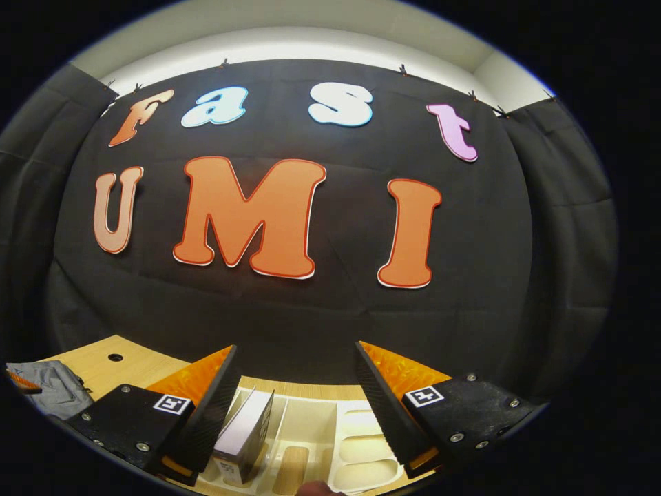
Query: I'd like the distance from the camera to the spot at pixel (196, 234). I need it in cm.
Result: 47.2 cm.
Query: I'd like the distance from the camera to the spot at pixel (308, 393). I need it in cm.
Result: 48.3 cm.
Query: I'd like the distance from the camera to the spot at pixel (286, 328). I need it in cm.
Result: 51.8 cm.
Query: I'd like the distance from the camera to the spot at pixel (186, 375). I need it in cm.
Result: 8.0 cm.
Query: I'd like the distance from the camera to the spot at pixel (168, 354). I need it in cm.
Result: 49.9 cm.
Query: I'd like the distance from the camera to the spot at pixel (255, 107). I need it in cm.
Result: 50.7 cm.
